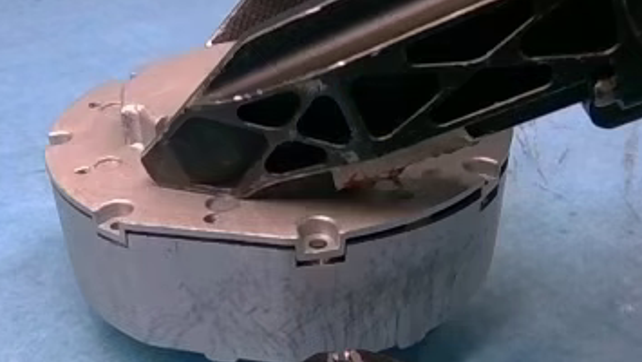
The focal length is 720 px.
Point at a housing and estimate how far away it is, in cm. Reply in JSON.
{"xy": [279, 265], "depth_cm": 12.5}
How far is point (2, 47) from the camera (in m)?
0.324
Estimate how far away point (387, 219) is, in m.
0.123
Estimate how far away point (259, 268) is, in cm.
12.5
